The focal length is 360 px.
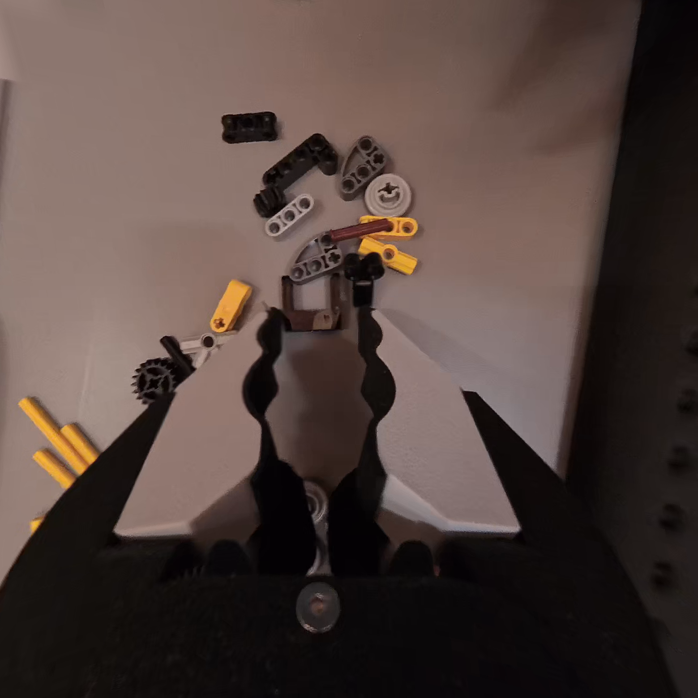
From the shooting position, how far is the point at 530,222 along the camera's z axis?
161 mm

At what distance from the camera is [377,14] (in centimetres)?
15.9

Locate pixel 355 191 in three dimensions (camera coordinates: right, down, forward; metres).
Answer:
(0.002, -0.065, 0.151)

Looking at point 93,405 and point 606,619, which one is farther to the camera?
point 93,405

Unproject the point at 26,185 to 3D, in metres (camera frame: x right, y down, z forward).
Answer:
(-0.142, -0.071, 0.150)

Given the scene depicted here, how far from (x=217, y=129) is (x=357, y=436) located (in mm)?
146

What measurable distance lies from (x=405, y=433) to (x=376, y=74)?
157mm

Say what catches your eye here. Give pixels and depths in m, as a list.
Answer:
- brown axle (360, 231): 0.146 m
- grey table (104, 205): 0.151 m
- grey wheel hub (387, 196): 0.151 m
- black gear (153, 379): 0.145 m
- black bent beam (299, 159): 0.151 m

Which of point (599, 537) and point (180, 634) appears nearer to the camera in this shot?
point (180, 634)

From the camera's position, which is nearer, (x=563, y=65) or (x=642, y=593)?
(x=642, y=593)

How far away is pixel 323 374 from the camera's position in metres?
0.155

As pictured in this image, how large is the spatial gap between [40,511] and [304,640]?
0.168 m

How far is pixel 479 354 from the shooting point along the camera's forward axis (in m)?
0.158

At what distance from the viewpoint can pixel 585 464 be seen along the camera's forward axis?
151 millimetres

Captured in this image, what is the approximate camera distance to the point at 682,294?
0.469ft

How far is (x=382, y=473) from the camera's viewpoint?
73 mm

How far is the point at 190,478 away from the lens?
0.227 feet

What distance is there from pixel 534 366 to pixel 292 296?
107 mm
